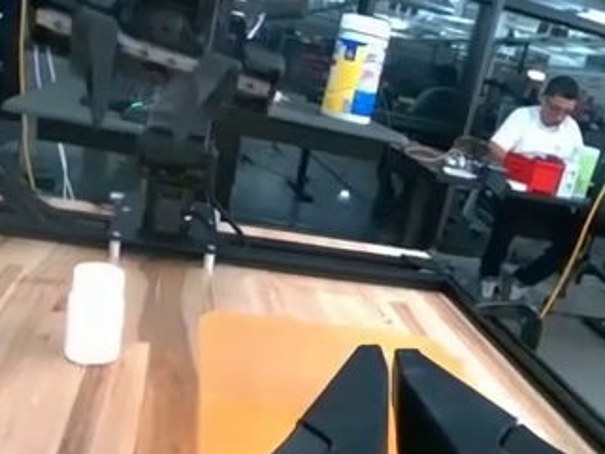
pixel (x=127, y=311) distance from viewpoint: 575 millimetres
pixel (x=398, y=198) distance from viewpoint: 2994 millimetres
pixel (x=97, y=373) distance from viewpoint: 462 millimetres
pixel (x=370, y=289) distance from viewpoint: 769 millimetres
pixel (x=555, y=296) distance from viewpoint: 3214 millimetres
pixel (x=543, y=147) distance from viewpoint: 2614 millimetres
